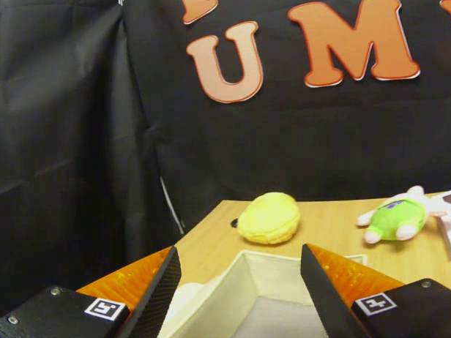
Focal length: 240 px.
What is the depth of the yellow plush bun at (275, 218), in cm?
57.3
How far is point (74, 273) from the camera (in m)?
0.61
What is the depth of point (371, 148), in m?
0.65
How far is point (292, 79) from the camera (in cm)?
69.7
